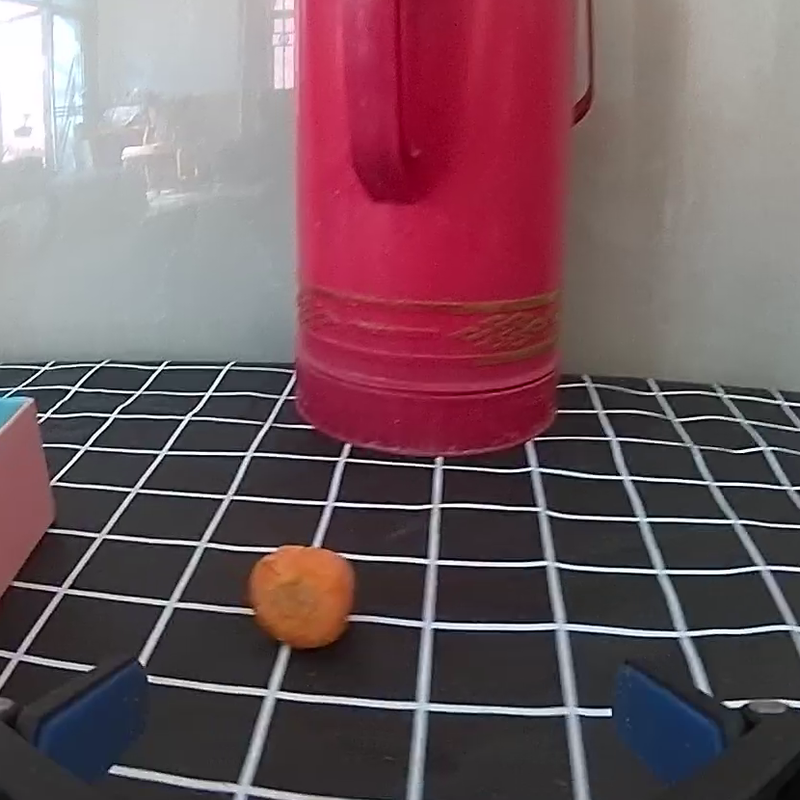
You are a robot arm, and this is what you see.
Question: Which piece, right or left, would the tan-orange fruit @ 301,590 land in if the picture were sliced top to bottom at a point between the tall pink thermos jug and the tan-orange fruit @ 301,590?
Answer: left

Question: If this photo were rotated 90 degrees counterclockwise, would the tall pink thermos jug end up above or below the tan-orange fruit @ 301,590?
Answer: above

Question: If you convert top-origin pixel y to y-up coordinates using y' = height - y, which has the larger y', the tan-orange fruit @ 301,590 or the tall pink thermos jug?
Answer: the tall pink thermos jug

